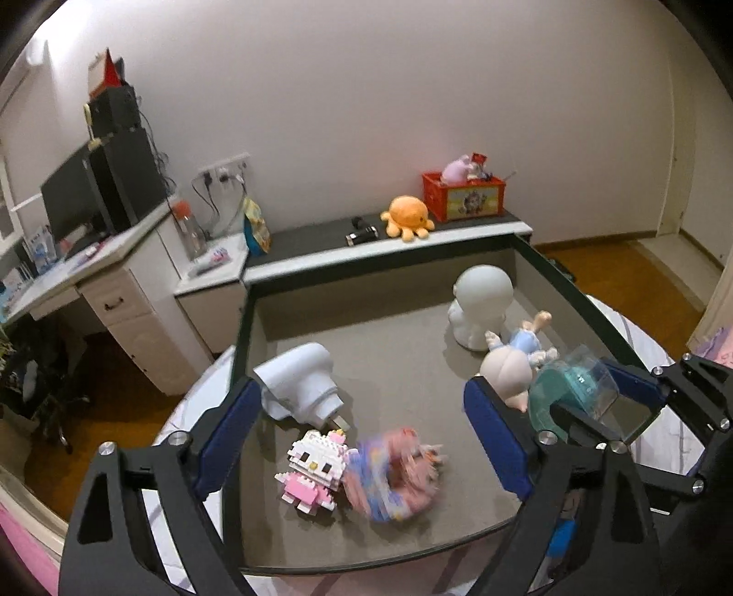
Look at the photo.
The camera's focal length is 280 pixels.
Operator: Range to the point at (x=310, y=104), in inches? Tell me briefly.
Robot: Approximately 36.4 in.
Operator: From this vantage point, how far off is the point at (x=220, y=85), in inches? Tell me briefly.
Robot: Approximately 30.9 in.
Operator: distance from camera to the point at (x=196, y=316), in inches? Tell me briefly.
Robot: Depth: 39.4 in.
Operator: How much greater is the camera distance to the point at (x=446, y=202) than to the point at (x=283, y=313), in inches? Tell me briefly.
Robot: 31.2 in farther.
Operator: Is the point at (x=377, y=134) or is the point at (x=560, y=429) the farther one from the camera? Tell me briefly.
Robot: The point at (x=377, y=134) is the more distant one.
Operator: If I drew a straight line from the point at (x=560, y=429) to the point at (x=283, y=313), how long would it be, in inches? Tell me briefly.
Robot: Just about 9.7 in.
